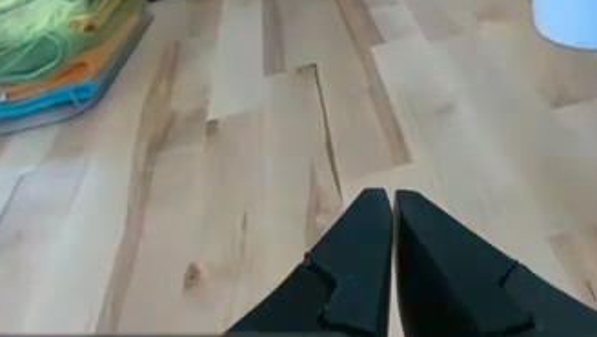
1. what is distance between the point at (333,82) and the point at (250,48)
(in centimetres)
8.1 cm.
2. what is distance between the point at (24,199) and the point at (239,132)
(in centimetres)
12.5 cm.
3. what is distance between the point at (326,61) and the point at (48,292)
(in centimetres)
19.3 cm.
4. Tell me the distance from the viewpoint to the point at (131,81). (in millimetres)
404 mm.
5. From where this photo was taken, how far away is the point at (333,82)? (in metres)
0.338 m.
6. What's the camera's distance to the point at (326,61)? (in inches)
14.0 in.
